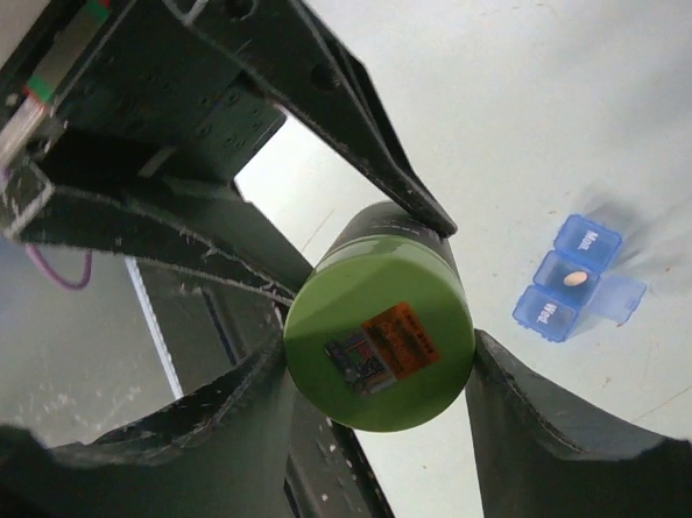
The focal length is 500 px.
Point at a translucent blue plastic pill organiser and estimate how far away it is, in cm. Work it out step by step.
Location: (570, 293)
Endpoints: (556, 341), (618, 234)
Apparent size = √((618 - 556)² + (341 - 234)²) = 124 px
Physical size ≈ 8.3 cm
Depth = focal length · physical size / apparent size = 500 · 8.3 / 124 = 33.5 cm
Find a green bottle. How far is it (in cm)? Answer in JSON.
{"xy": [378, 328], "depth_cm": 12.4}
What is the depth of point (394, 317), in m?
0.12
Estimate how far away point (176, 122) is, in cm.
15.1
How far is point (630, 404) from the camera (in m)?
0.34
